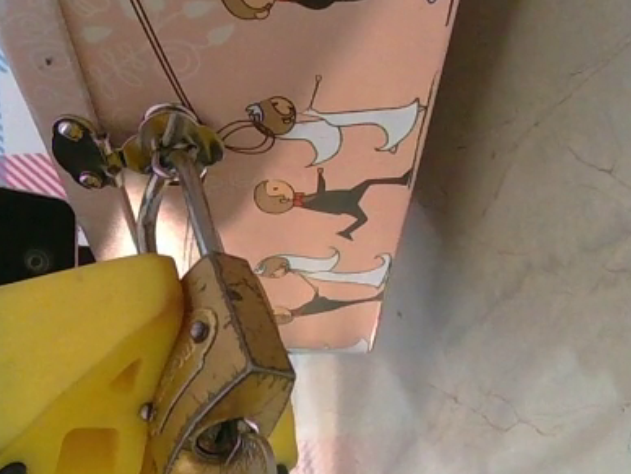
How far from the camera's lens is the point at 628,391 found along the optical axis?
0.153 meters

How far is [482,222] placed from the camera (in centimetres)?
21.2

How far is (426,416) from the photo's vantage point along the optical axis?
0.260 m

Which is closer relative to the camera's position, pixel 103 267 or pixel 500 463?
pixel 103 267

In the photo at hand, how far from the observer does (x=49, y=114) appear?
0.129 m

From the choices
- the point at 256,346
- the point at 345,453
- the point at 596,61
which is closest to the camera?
the point at 256,346

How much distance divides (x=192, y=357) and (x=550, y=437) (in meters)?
0.129

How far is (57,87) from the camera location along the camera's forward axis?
124mm

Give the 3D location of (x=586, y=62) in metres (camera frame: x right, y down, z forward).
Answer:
(0.062, -0.040, 0.162)

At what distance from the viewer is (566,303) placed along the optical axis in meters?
0.173

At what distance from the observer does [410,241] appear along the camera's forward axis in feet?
0.874

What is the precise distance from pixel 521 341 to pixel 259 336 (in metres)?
0.128

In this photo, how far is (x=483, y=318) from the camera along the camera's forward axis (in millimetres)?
214

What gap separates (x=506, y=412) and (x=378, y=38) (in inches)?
4.88

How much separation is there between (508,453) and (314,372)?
0.237 m

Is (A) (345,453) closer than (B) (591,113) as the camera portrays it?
No

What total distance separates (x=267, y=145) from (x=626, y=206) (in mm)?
80

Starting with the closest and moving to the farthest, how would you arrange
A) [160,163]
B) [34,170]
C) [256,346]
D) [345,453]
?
[256,346] < [160,163] < [345,453] < [34,170]

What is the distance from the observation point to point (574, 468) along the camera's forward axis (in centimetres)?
17.2

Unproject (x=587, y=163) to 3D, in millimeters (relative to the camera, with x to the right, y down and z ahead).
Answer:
(64, -17, 163)

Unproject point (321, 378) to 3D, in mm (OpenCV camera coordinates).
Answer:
(3, 93, 418)

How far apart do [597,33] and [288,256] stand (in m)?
0.090

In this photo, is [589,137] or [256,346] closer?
[256,346]
